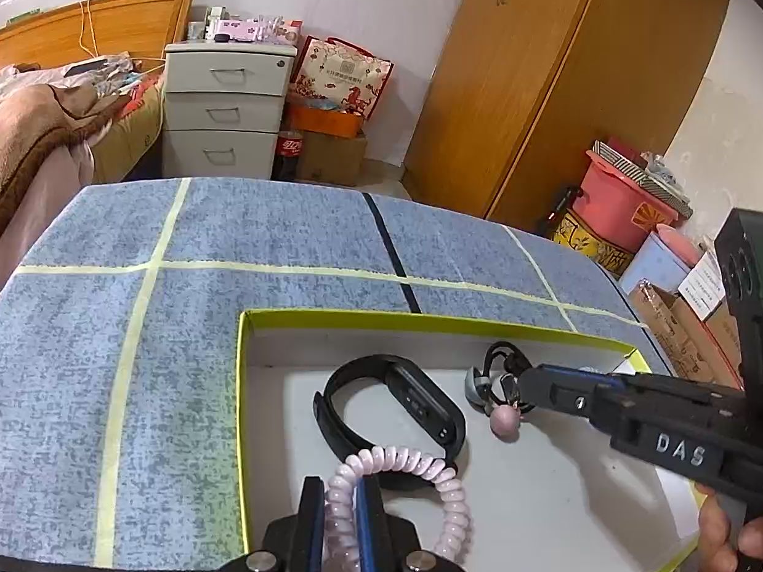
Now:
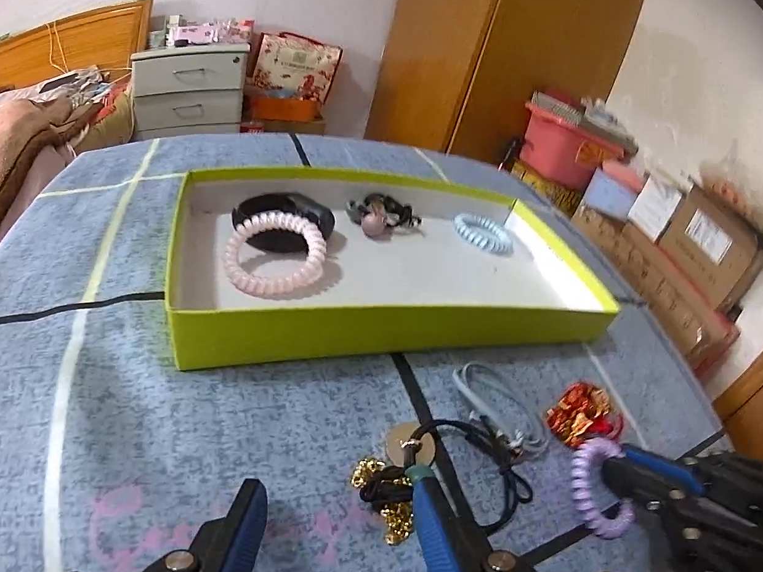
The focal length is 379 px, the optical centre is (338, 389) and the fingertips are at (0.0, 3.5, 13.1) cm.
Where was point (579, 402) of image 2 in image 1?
out of view
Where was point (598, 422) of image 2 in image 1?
out of view
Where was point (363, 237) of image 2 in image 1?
[489, 438]
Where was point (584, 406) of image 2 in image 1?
out of view
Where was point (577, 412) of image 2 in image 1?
out of view
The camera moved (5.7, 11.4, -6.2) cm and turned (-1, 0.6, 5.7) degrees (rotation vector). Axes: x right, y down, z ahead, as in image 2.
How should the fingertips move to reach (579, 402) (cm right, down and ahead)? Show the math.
Same point in image 1: out of view, so can't triangulate
Estimated depth ≈ 17.3 cm
Right of the camera ≈ 12.9 cm
Down from the camera ≈ 0.7 cm
From the fingertips = (right, down, depth) − fingertips = (12.9, 0.7, 17.3) − (0.0, 3.5, 13.1) = (12.9, -2.8, 4.2) cm
Would the fingertips close on that exact spot? no
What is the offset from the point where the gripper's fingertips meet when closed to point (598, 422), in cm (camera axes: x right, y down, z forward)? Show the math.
Same point in image 1: out of view, so can't triangulate
Estimated depth ≈ 17.0 cm
Right of the camera ≈ 14.1 cm
Down from the camera ≈ 1.8 cm
From the fingertips = (right, down, depth) − fingertips = (14.1, 1.8, 17.0) − (0.0, 3.5, 13.1) = (14.1, -1.7, 3.9) cm
Would the fingertips close on that exact spot? no
